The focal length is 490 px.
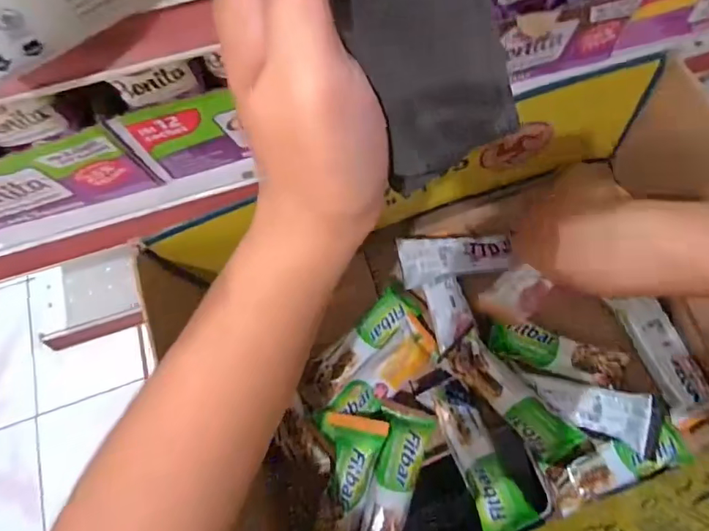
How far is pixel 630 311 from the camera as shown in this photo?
1.435 feet

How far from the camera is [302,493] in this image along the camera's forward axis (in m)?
0.444

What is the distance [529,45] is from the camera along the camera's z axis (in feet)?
1.255

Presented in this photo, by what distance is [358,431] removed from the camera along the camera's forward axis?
1.386ft

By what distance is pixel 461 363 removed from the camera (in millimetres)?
432

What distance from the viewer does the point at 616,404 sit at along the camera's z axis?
1.350 feet

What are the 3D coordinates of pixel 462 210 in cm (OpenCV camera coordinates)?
(11.3, -5.8, 49.4)

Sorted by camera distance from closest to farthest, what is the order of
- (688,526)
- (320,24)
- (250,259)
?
1. (320,24)
2. (250,259)
3. (688,526)

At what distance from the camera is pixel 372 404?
44.2cm

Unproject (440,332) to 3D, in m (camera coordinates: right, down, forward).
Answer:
(0.083, 0.061, 0.467)

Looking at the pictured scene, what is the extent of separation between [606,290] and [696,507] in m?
0.150

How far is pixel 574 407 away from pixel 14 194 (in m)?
0.474

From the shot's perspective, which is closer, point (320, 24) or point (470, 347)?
point (320, 24)

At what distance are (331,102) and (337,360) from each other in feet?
1.153

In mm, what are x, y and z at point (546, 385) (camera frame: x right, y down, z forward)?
(170, 104, 433)

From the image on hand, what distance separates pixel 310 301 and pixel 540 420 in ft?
1.008

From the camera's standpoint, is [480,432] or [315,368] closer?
[480,432]

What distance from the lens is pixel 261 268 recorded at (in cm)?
18.6

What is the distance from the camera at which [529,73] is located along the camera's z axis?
16.63 inches

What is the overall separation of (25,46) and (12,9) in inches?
0.79

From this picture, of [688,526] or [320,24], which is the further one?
[688,526]

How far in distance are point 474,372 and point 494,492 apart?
0.299ft

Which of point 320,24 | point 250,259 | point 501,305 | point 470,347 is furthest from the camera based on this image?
point 470,347
